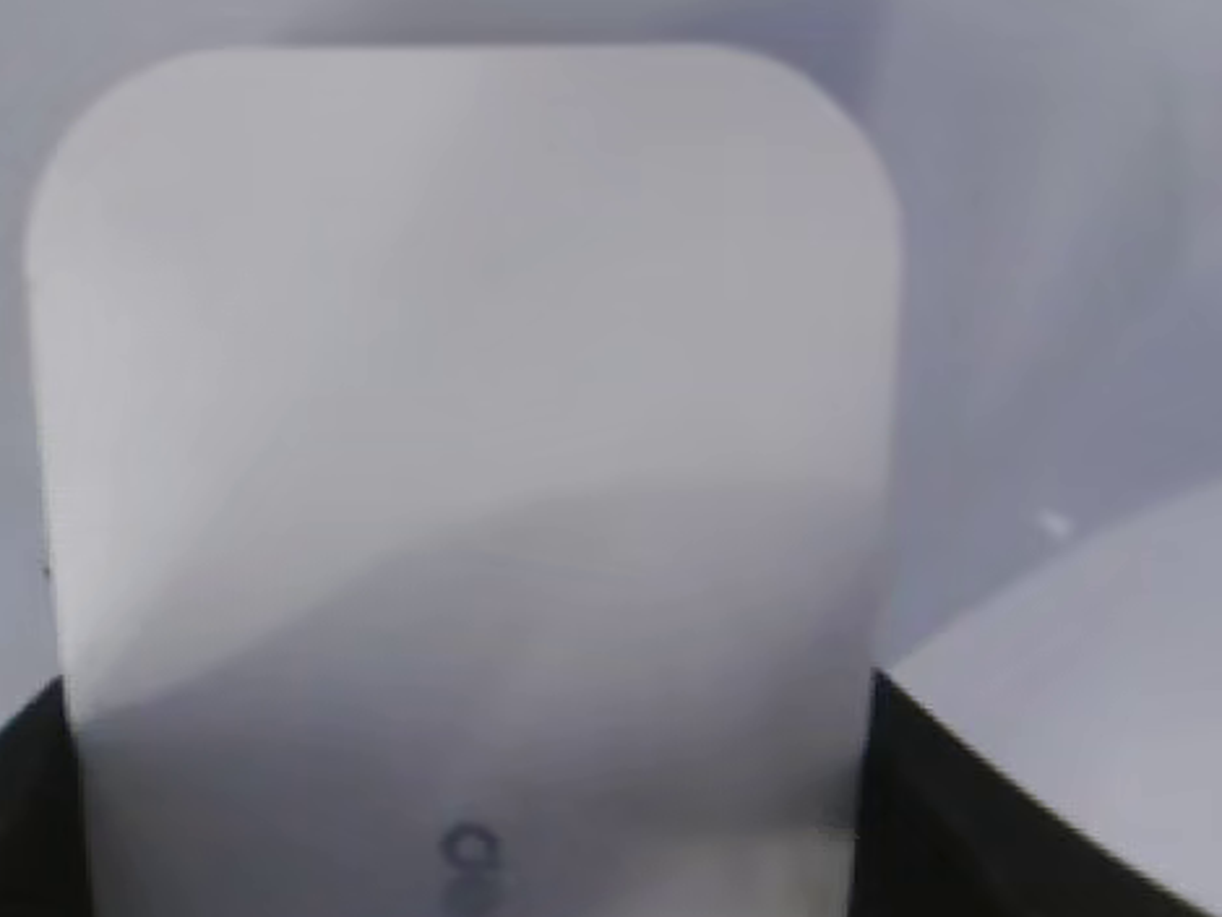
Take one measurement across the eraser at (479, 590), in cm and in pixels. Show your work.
Actual span ≈ 6.3 cm
Edges: (53, 590), (881, 590)
Span in pixels = 881 - 53 = 828 px
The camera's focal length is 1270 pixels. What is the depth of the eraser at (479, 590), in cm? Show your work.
Distance from the camera = focal length * actual span / span in pixels = 1270 * 6.3 / 828 = 9.7 cm
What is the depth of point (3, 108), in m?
0.12
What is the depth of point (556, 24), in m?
0.12
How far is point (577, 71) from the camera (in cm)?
8.8
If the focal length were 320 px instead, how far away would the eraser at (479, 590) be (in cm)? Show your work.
Distance from the camera = focal length * actual span / span in pixels = 320 * 6.3 / 828 = 2.4 cm
